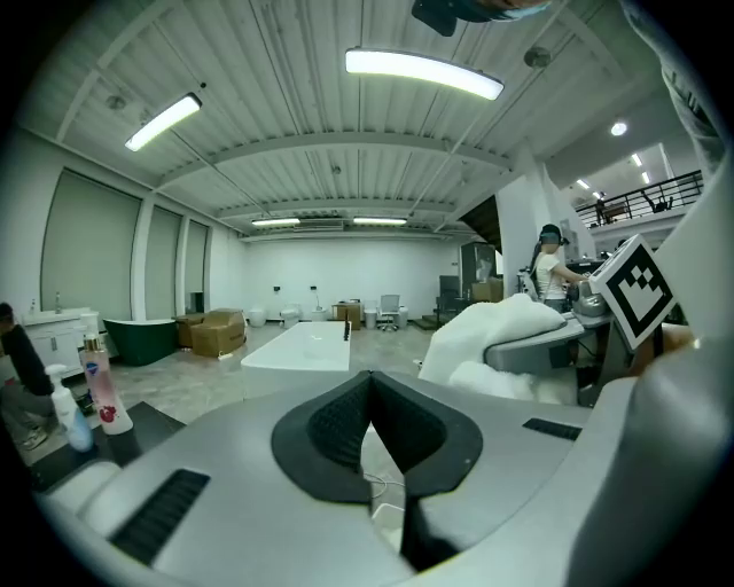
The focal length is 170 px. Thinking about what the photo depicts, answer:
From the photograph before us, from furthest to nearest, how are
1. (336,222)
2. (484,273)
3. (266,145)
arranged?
(336,222)
(484,273)
(266,145)

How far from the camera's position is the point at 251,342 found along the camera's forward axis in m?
2.909

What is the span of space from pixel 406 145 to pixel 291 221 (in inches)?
113.41

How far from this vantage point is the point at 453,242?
499.1 centimetres

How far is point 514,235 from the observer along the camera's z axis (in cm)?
220.6

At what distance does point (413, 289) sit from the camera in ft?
16.242

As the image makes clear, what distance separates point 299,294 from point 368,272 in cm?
205.8

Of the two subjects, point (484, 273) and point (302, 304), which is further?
point (302, 304)

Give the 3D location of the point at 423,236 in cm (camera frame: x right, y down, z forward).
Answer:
(155.3, -143.5, 461.2)

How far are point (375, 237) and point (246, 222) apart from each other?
3.617m

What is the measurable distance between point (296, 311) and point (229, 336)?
2122mm

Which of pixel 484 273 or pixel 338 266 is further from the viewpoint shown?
pixel 338 266

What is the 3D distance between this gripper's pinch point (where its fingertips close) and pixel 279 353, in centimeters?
163.8

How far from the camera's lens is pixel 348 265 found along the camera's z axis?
190.29 inches

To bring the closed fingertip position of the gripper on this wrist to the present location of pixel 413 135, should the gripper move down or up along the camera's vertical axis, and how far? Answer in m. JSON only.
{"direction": "up", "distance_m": 1.899}

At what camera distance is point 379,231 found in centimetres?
463.0

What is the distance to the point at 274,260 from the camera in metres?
4.700

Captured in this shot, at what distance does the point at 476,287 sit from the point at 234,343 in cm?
431.1

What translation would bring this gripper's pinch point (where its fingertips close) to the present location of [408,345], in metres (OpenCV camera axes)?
(0.729, 0.986, 2.893)

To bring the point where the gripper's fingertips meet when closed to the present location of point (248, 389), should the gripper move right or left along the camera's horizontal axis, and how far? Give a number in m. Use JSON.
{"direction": "left", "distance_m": 0.809}

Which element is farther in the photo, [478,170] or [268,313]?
[268,313]

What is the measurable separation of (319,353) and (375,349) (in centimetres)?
106.3

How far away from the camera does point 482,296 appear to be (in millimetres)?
2700

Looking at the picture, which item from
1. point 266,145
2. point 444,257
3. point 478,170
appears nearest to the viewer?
point 266,145

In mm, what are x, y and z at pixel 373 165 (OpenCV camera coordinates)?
(81, -1855, 2312)

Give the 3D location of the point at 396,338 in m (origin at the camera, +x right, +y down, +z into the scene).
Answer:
(0.581, 1.042, 3.462)

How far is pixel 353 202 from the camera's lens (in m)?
3.314
